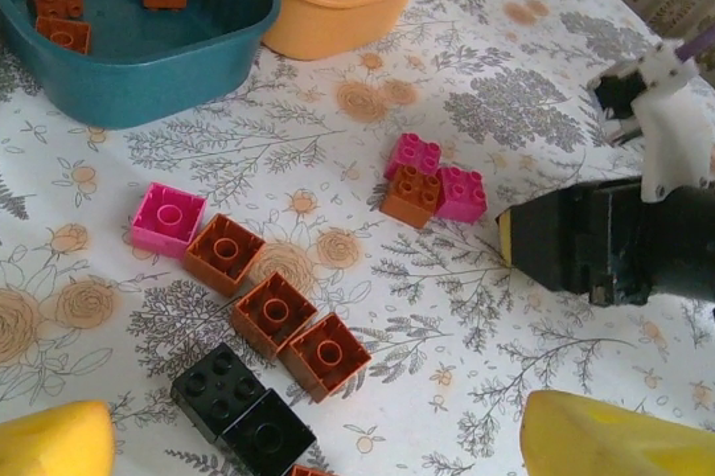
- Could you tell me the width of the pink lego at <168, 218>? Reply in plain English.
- The span of the pink lego at <168, 218> from edge to edge is 3.3 centimetres.
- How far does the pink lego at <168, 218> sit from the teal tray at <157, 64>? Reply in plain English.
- A straight line from the teal tray at <157, 64> to the pink lego at <168, 218> would be 8.3 centimetres long.
